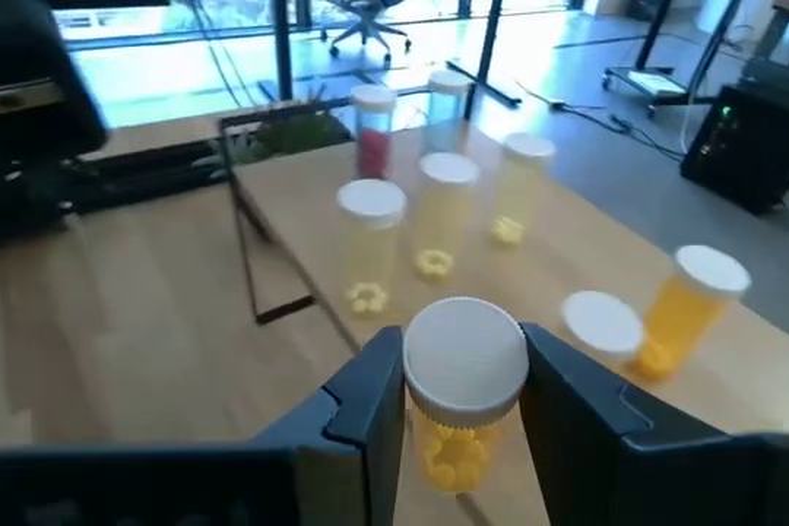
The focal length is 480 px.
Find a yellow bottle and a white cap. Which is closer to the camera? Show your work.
Yellow bottle: pixel (709, 282), depth ~ 17.3 cm
White cap: pixel (465, 358), depth ~ 9.5 cm
Comparison: 9.5 < 17.3
Answer: white cap
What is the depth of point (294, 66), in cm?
310.6
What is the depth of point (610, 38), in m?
4.48
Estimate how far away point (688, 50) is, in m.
3.97
